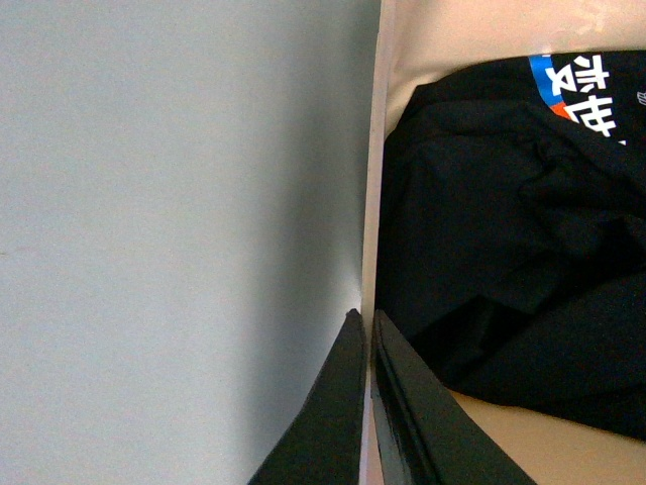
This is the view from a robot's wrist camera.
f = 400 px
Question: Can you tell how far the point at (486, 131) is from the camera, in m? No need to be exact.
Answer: 0.27 m

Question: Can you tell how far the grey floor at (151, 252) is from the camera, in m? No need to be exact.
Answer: 0.32 m

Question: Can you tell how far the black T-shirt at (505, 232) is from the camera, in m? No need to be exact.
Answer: 0.26 m

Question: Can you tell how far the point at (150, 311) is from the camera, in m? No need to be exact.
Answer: 0.32 m

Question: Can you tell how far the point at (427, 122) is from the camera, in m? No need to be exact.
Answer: 0.26 m

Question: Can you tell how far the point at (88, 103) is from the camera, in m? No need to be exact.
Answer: 0.33 m

